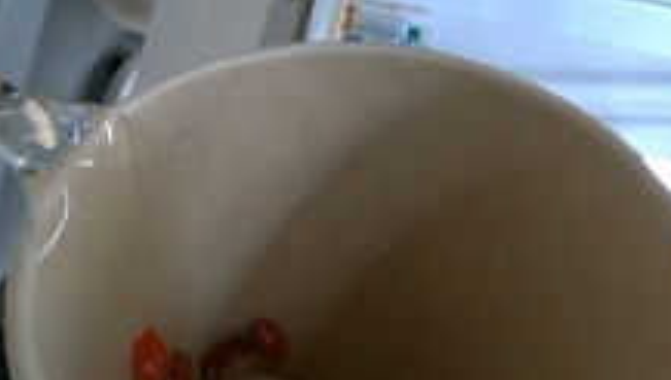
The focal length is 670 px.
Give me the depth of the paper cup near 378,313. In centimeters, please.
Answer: 13.4
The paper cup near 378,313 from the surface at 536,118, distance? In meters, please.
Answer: 0.055
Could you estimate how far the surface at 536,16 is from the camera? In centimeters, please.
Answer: 142.4
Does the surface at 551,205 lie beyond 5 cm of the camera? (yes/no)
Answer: Yes.
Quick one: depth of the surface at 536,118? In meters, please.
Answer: 0.094
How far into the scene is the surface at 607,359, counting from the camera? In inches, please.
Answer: 3.5
